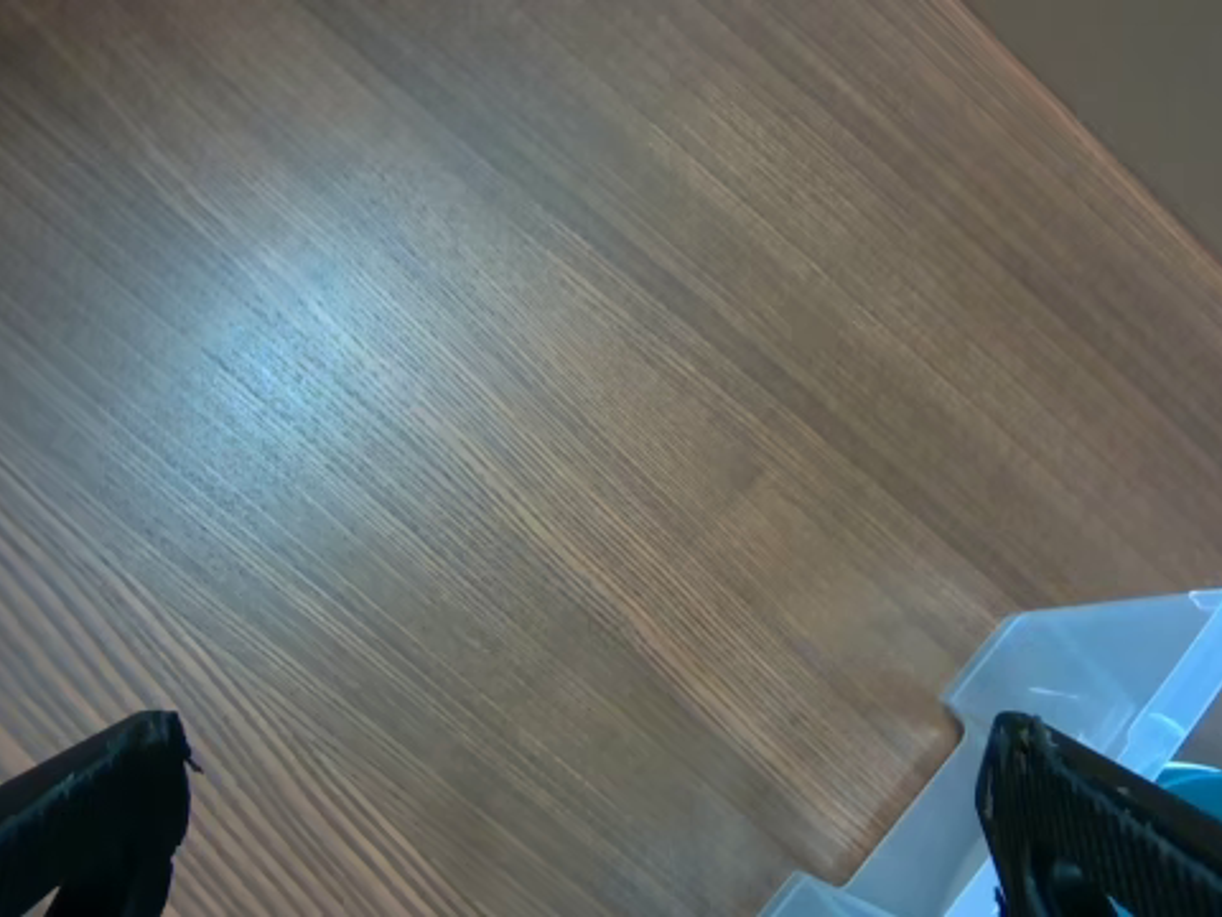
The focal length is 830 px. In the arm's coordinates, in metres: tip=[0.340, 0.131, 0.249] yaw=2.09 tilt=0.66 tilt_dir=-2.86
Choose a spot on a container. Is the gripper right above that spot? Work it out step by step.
Container: pixel (1134, 671)
Where the gripper would land: (472, 650)
Error right in the picture ≈ 0.227 m
Error up in the picture ≈ -0.002 m
Picture right, in the arm's axes = (cos(yaw), sin(yaw)) = (cos(2.09), sin(2.09)) = (-0.496, 0.868)
Picture up, in the arm's axes = (-sin(yaw), cos(yaw)) = (-0.868, -0.496)
Move = error right × picture right + error up × picture up = 0.227 × (-0.496, 0.868) + (-0.002) × (-0.868, -0.496) = (-0.111, 0.198) m
Goal = tip + move = (0.340, 0.131) + (-0.111, 0.198) = (0.229, 0.329) m
Distance to move = √((-0.111)² + 0.198²) = 0.227 m
Lined up (within 0.02 m)? 0.227 ≥ 0.02, so no
